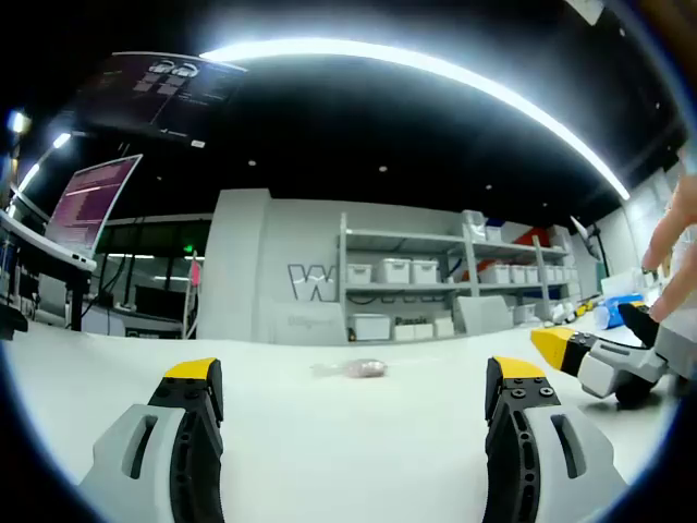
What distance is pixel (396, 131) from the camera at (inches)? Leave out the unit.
80.8
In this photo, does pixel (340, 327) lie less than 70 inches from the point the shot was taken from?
yes
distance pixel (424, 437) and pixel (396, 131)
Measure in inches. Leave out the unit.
95.6
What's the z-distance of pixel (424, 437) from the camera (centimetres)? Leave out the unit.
12.6
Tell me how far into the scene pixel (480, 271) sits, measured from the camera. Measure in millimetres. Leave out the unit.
2937
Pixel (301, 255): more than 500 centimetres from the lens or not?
no
